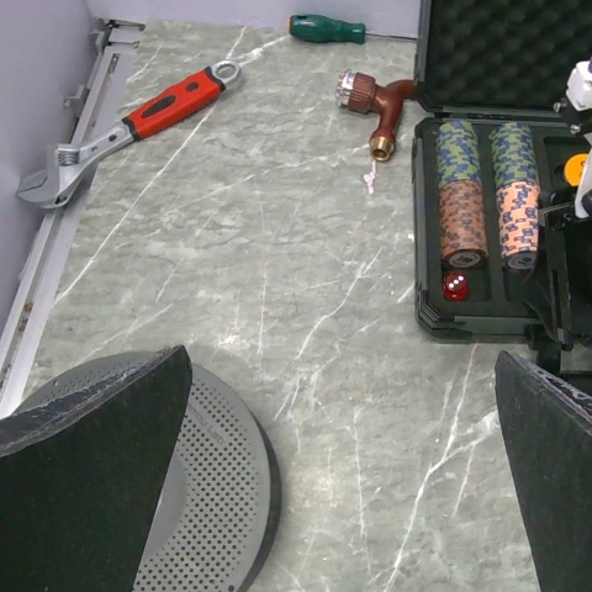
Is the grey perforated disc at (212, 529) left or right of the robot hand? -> The answer is left.
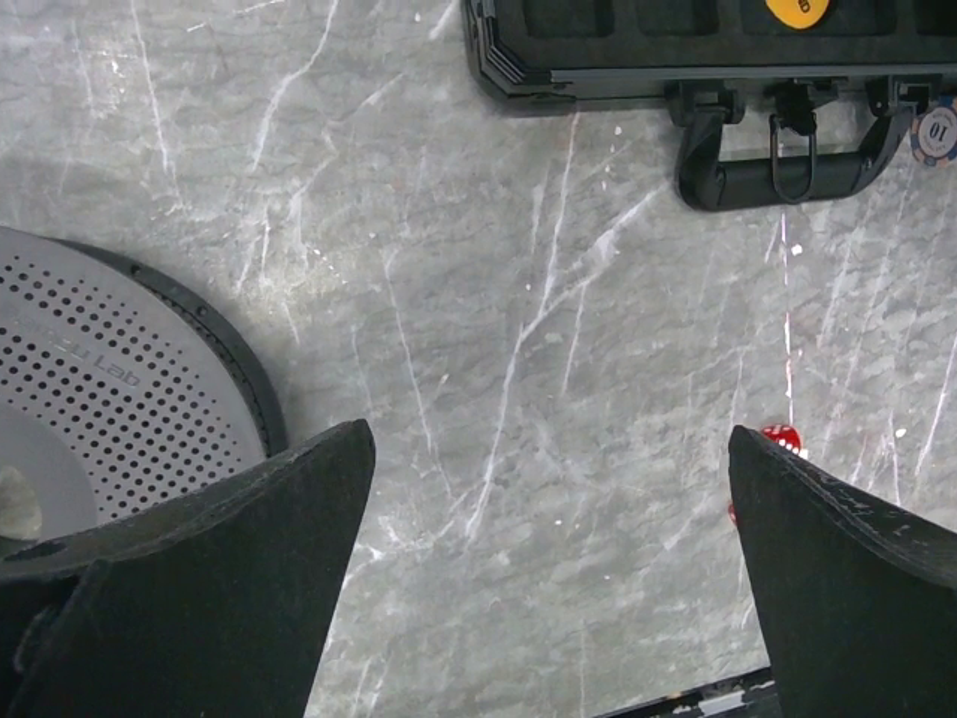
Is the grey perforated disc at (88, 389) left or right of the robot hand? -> The answer is left.
